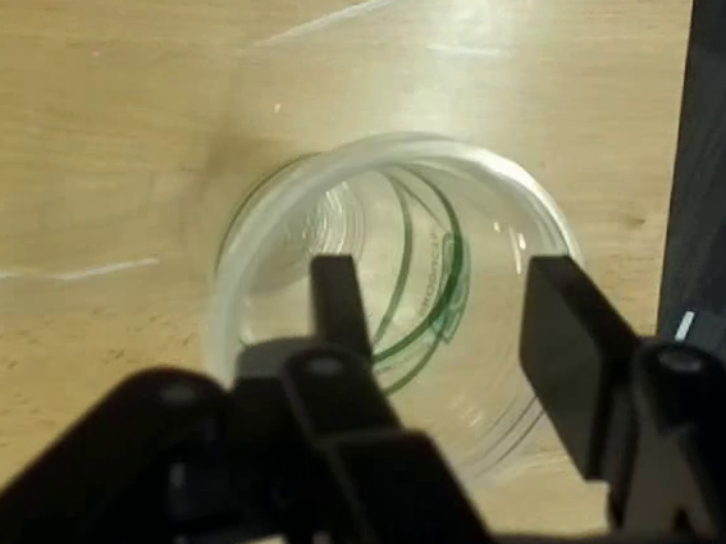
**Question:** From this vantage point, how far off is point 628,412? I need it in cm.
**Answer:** about 13.7 centimetres

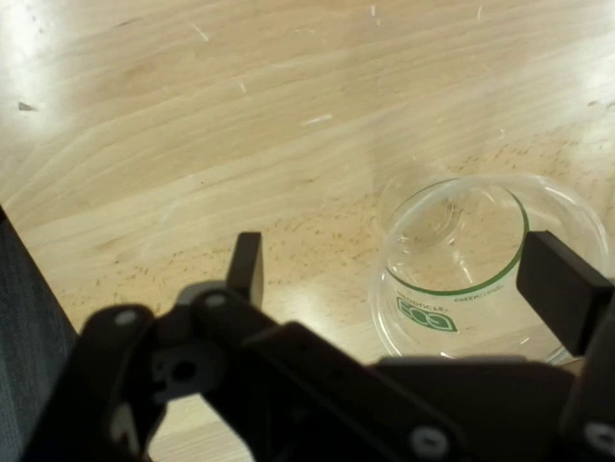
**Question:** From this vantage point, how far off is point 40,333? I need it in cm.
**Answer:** about 136.9 centimetres

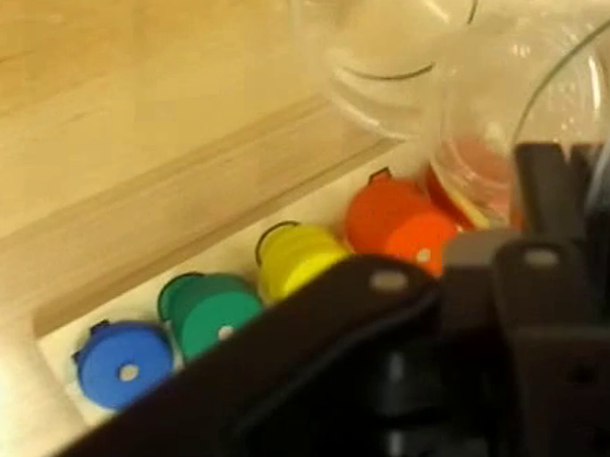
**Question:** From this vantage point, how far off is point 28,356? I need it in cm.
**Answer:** about 41.3 centimetres

